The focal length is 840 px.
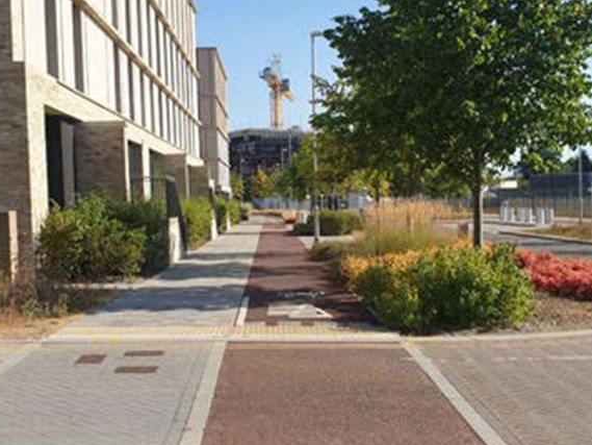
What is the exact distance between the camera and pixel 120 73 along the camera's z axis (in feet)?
93.9

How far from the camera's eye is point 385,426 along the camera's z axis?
615 cm

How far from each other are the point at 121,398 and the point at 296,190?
56.9 metres

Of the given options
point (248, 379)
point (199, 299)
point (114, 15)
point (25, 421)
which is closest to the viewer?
point (25, 421)

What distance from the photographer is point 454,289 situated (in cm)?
1082

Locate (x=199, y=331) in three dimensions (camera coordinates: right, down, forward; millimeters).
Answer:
(-1215, 1371, 10440)

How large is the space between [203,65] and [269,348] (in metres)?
63.3

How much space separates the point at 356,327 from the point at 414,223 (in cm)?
772

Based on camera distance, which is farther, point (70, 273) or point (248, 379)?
point (70, 273)

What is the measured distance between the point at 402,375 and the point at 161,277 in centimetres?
1045

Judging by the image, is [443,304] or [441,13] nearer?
[443,304]

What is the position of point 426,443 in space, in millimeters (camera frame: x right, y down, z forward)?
(888, 1509, 5742)

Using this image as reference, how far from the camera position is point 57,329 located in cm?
1053

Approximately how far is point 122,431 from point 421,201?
14.7 meters

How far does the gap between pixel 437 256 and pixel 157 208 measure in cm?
1019

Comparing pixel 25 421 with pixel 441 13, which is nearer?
pixel 25 421

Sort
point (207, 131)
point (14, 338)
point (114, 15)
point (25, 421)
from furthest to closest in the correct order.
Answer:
point (207, 131), point (114, 15), point (14, 338), point (25, 421)

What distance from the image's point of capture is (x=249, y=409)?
6640 mm

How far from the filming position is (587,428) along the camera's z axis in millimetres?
6149

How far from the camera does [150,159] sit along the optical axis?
34479 millimetres

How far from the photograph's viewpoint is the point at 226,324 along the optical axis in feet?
36.2

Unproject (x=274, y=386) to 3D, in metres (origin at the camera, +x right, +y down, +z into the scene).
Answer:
(-0.20, 1.46, 7.44)

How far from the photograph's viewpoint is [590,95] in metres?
15.3
